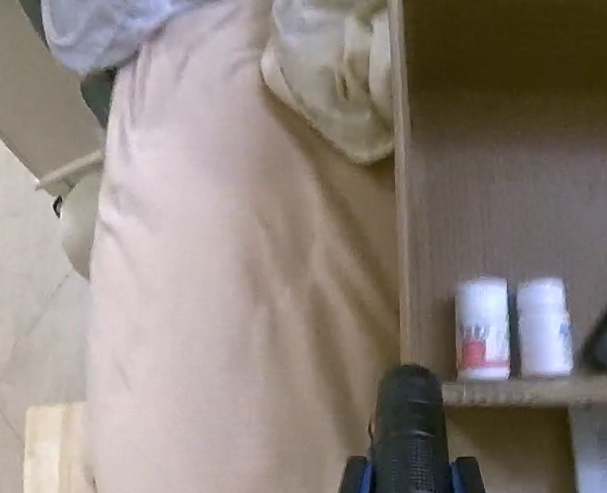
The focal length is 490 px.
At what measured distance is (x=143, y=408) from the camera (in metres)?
0.267

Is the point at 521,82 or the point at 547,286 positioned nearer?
the point at 547,286

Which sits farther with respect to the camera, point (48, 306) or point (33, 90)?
point (48, 306)

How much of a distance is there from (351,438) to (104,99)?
1.435 feet

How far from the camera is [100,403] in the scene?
0.280m

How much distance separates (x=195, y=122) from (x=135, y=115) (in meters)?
0.072

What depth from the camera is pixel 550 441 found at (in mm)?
204

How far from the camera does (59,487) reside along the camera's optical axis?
607 millimetres

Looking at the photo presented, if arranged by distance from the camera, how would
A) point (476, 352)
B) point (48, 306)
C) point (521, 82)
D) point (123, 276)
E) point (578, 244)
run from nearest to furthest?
point (476, 352)
point (578, 244)
point (521, 82)
point (123, 276)
point (48, 306)

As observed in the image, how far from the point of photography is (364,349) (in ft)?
0.824

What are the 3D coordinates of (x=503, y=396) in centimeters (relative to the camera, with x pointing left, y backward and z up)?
(-6.5, -14.4, -4.8)

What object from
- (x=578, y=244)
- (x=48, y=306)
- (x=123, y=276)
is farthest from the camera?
(x=48, y=306)

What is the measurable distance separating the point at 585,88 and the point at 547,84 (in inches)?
0.99

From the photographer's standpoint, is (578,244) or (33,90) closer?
(578,244)

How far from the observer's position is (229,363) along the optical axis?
0.266m

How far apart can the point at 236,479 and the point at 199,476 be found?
0.073ft

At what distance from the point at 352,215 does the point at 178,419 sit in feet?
0.512

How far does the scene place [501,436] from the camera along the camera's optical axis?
0.212m

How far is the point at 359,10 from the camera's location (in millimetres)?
321

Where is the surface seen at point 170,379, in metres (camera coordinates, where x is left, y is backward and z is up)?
(0.080, -0.272, -0.073)

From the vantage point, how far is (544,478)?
0.196m

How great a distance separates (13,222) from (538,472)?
4.274 ft

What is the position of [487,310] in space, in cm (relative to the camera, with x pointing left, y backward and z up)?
(-8.7, -21.9, -2.9)
